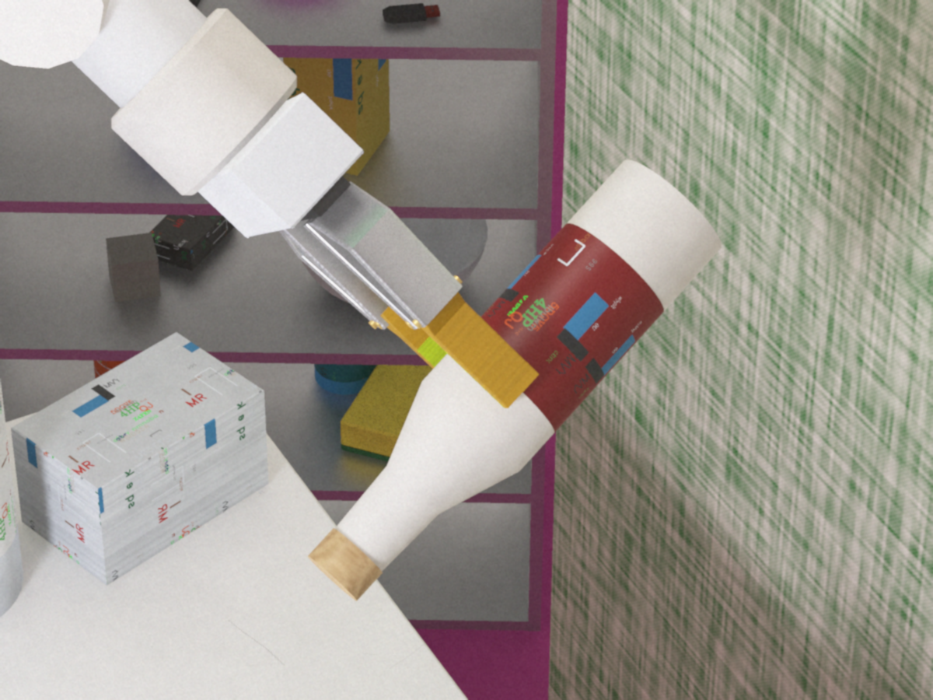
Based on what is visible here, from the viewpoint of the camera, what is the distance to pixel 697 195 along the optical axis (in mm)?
1763

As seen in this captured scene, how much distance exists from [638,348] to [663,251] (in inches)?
21.07

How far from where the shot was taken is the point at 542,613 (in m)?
2.900

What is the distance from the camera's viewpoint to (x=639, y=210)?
1.363 meters

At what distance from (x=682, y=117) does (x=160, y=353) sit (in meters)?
0.329

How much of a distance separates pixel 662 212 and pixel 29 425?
0.469 m

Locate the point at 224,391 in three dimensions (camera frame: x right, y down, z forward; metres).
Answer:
(-0.136, 0.023, 1.704)

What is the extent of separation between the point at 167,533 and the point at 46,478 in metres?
0.076

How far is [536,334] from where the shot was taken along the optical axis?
4.434ft

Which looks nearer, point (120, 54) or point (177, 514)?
point (120, 54)

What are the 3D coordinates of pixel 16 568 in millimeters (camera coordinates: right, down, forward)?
(-247, 120, 1667)

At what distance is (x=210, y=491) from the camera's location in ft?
5.619

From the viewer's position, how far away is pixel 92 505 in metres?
1.651

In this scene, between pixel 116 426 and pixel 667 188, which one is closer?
pixel 667 188

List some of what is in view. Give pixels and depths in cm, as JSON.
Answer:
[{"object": "bottle", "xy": [553, 333], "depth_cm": 135.2}]

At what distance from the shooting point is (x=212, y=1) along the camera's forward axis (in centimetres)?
252.7

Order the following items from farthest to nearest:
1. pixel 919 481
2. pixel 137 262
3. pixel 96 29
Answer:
1. pixel 137 262
2. pixel 919 481
3. pixel 96 29

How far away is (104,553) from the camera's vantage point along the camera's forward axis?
1.668 meters
